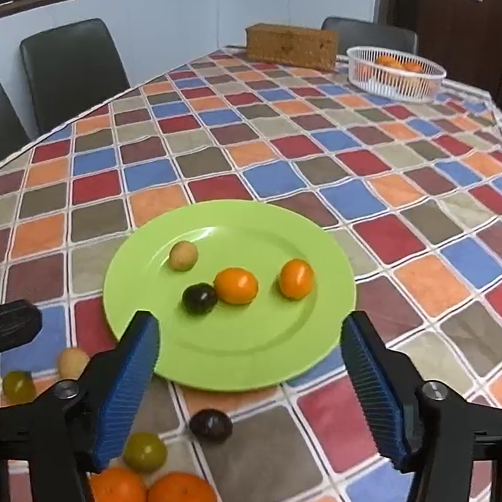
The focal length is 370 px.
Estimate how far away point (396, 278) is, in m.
0.34
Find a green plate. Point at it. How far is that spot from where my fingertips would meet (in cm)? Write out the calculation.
Where the fingertips would meet: at (253, 319), depth ~ 12.9 cm
Green plate: at (266, 341), depth ~ 28.1 cm
Ahead = object depth - fingertip depth = 28.1 - 12.9 = 15.2 cm
Right of the fingertips ~ 1.2 cm
Down from the fingertips ~ 6.2 cm
Distance = sqrt(ahead**2 + right**2 + down**2) = sqrt(15.2**2 + 1.2**2 + 6.2**2) = 16.5 cm
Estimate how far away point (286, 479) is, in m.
0.20
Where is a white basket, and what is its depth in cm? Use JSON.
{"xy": [379, 79], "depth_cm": 79.1}
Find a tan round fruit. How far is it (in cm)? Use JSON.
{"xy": [73, 360], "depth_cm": 23.8}
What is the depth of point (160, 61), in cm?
158.4
